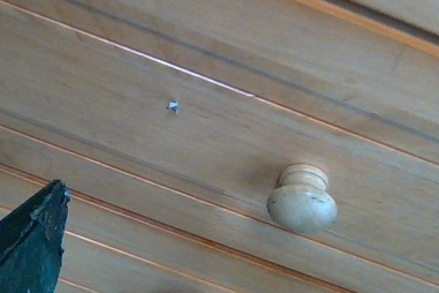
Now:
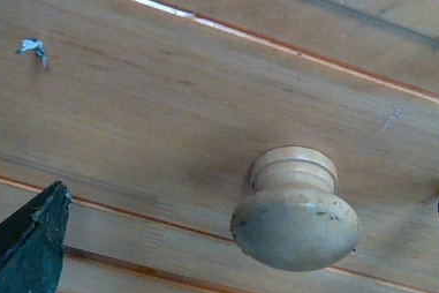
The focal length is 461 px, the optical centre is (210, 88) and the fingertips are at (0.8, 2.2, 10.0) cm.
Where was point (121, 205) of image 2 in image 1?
[200, 195]
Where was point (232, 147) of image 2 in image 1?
[270, 162]
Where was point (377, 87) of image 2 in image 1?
[346, 135]
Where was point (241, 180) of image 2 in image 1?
[274, 182]
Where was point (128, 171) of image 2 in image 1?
[209, 173]
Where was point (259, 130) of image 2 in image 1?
[285, 154]
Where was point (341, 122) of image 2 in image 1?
[329, 152]
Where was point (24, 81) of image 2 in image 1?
[162, 120]
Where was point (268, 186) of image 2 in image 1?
[288, 183]
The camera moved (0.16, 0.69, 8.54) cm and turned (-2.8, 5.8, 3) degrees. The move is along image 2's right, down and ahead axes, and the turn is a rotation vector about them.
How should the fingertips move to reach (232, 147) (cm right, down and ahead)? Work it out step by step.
Same point in image 1: (270, 162)
Lens distortion: small
Corrected for the turn = (270, 162) rotated by (2.8, -5.8, -3) degrees = (226, 137)
Disparity in y = 137 - 147 = -10 px
Pixels from centre = 137 - 88 = 49 px
Depth = (focal length · move down - pixels from centre · move ahead) / disparity = (461 · 0.69 - 49 · 8.54) / (-10) = (318.09 - 418.46) / (-10) = -100.37 / (-10) = 10.0 cm
Right of the camera = (x - centre x) · depth / focal length = (232 - 210) · 10.0 / 461 = 0.5 cm
Down from the camera = (y - centre y) · depth / focal length = (147 - 88) · 10.0 / 461 = 1.3 cm
From the fingertips = (right, down, depth) - fingertips = (0.5, 1.3, 10.0) - (0.8, 2.2, 10.0) = (-0.3, -0.9, 0.0) cm
Is that point where the fingertips would close? yes
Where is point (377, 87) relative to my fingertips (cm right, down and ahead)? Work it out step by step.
Same point in image 1: (346, 135)
Lens distortion: small
Corrected for the turn = (346, 135) rotated by (2.8, -5.8, -3) degrees = (298, 106)
Disparity in x = 298 - 377 = -79 px
Pixels from centre = 298 - 210 = 88 px
Depth = (focal length · move right - pixels from centre · move ahead) / disparity = (461 · 0.16 - 88 · 8.54) / (-79) = (73.76 - 751.52) / (-79) = -677.76 / (-79) = 8.6 cm
Right of the camera = (x - centre x) · depth / focal length = (377 - 210) · 8.6 / 461 = 3.1 cm
Down from the camera = (y - centre y) · depth / focal length = (87 - 88) · 8.6 / 461 = 0.0 cm
From the fingertips = (right, down, depth) - fingertips = (3.1, 0.0, 8.6) - (0.8, 2.2, 10.0) = (2.3, -2.2, -1.4) cm
Is that point where the fingertips would close? no
